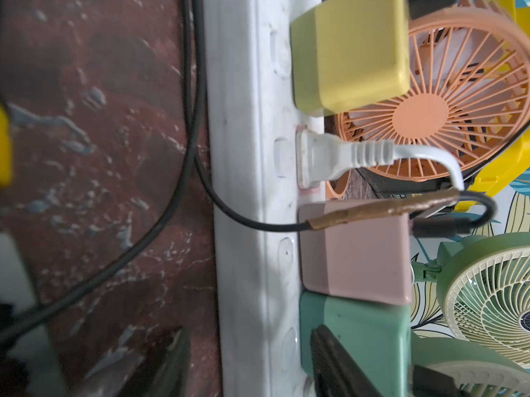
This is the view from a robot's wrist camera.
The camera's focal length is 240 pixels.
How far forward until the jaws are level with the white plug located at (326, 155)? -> Still 4.6 centimetres.
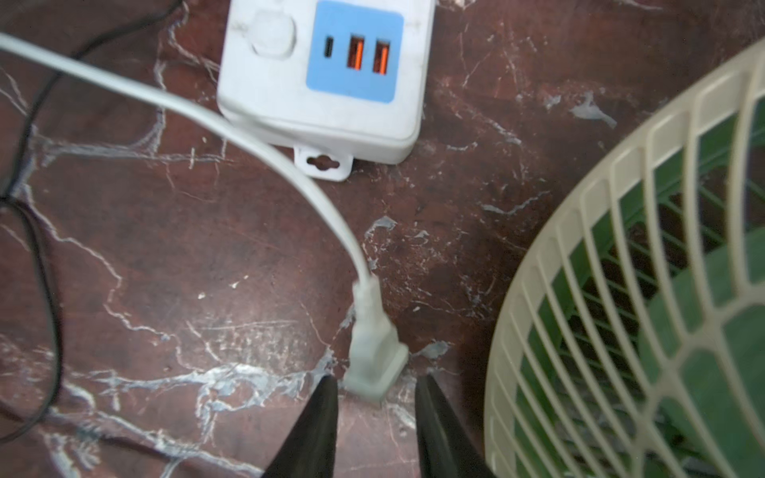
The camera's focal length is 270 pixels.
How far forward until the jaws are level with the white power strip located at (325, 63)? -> Still 5.8 centimetres.
